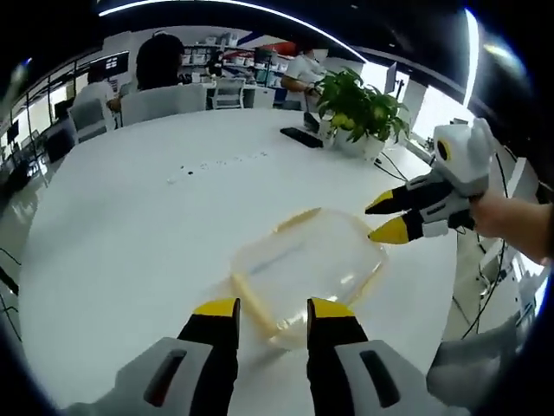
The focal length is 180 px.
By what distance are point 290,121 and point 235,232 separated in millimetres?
751

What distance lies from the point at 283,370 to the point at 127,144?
0.700 meters

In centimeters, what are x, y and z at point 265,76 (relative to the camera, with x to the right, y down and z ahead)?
(-19.5, -319.1, 334.7)

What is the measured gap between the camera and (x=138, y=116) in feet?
1.954

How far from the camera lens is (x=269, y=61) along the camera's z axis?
3095 mm

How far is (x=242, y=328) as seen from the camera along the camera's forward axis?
0.558ft

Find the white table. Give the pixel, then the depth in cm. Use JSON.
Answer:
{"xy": [147, 234], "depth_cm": 22.8}

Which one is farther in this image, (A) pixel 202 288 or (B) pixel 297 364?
(A) pixel 202 288

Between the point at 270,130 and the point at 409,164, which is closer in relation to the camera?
the point at 270,130

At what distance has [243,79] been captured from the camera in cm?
234.1

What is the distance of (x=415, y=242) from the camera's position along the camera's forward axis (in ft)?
1.105

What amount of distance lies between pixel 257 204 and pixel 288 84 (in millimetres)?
1329

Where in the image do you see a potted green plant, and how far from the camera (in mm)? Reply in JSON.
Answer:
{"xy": [358, 108], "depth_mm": 490}

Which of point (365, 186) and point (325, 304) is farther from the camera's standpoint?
point (365, 186)

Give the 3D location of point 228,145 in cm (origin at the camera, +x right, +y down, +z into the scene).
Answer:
(-13.1, -20.0, 48.8)

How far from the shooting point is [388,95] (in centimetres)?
44.5

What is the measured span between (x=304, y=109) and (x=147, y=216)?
1354 millimetres

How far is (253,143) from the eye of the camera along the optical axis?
1.726 feet

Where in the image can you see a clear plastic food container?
[308,269]

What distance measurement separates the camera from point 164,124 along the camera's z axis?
0.585 m
